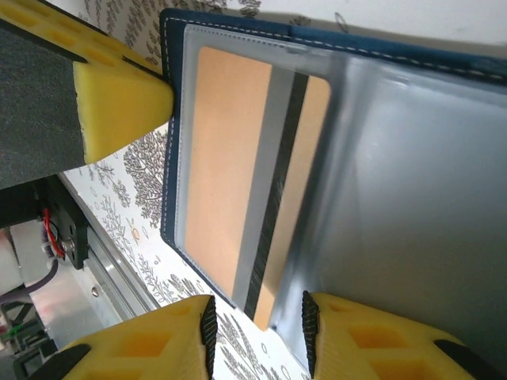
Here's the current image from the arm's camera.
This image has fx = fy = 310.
By how much should the gripper move forward to bring its tips level with the orange-tan card at (x=226, y=166)? In cm, please. Just the number.

3.0

Verify: TCP axis passes within 1.5 cm of the orange-tan card at (x=226, y=166).

No

